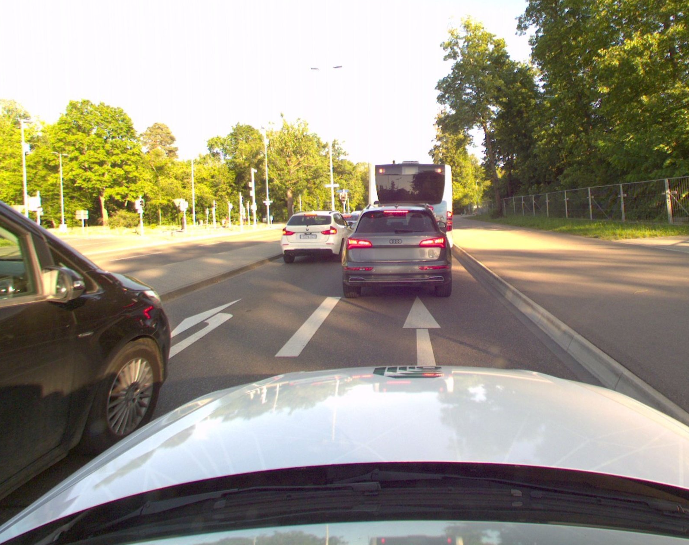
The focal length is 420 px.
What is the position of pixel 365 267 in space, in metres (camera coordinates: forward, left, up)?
(6.72, -0.37, 0.10)

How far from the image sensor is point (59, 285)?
2.30m

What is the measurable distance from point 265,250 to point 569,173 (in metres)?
20.9

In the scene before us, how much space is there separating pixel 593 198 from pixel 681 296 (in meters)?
21.3

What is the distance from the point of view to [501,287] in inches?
291

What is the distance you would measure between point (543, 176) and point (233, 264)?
31.3m

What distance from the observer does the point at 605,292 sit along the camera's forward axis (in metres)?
5.87

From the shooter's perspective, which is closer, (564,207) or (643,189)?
(643,189)

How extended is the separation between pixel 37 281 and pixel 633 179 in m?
21.2

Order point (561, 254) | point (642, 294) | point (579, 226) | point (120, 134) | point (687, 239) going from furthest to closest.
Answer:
point (120, 134), point (579, 226), point (687, 239), point (561, 254), point (642, 294)

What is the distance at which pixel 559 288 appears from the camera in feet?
21.2

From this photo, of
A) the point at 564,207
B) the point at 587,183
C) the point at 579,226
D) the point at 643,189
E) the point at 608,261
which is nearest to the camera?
the point at 608,261

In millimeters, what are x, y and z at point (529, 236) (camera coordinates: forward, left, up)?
(16394, -7678, 1431)

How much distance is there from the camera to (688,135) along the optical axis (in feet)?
47.2

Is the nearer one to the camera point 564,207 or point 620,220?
point 620,220

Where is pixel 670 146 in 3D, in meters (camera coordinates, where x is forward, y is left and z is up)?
(14.69, -13.16, 4.88)

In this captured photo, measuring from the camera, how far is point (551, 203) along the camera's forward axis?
30463 millimetres

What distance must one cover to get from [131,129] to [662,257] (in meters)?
80.9

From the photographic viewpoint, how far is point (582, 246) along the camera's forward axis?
38.0ft

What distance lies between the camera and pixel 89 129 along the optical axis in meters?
70.6

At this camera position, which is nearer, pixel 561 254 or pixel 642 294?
pixel 642 294

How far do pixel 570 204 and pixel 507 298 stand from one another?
73.4 ft

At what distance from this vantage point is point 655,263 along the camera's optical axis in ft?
25.6
